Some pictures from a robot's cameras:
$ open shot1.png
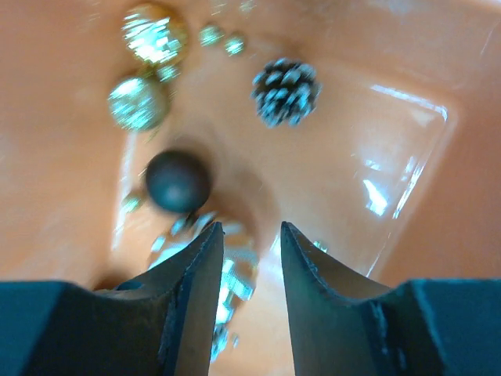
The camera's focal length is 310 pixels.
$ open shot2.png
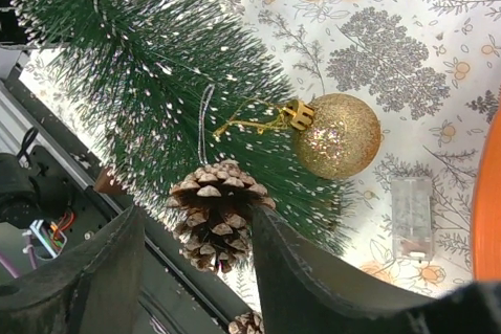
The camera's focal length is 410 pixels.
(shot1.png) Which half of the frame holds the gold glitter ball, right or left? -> left
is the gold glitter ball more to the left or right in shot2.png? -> right
